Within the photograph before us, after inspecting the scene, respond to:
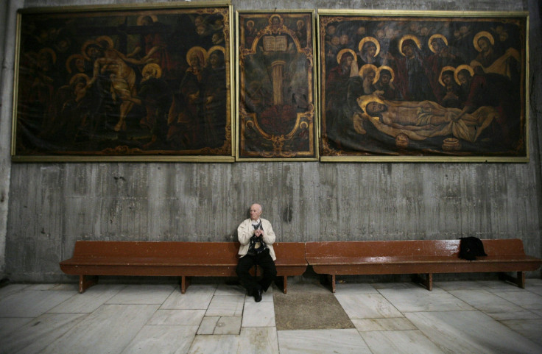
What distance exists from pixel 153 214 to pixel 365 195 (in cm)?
404

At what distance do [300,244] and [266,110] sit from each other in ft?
8.39

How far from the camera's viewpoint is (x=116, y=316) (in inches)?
145

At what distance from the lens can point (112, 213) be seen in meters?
5.14

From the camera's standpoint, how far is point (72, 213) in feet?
16.9

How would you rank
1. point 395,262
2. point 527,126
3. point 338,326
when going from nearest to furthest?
point 338,326 < point 395,262 < point 527,126

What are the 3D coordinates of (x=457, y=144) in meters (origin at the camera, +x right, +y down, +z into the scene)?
(3.57, -0.62, 5.22)

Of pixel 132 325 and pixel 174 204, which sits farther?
pixel 174 204

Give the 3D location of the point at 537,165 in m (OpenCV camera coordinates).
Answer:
(5.20, -0.22, 5.32)

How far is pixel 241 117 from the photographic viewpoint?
17.0 feet

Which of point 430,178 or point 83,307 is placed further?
point 430,178

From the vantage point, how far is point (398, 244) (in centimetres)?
498

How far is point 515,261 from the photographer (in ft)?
15.0

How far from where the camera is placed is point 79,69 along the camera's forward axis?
521 centimetres

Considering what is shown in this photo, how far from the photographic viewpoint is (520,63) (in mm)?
5312

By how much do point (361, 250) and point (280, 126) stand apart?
2.71 m

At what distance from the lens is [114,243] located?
4.94 m

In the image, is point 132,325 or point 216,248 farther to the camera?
point 216,248

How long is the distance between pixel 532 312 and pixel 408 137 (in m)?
3.17

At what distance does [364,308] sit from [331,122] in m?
3.19

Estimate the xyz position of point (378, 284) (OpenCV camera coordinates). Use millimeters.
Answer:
(1948, 1941, 4930)

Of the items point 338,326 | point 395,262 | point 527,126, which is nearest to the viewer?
point 338,326

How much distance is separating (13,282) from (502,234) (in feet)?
30.1
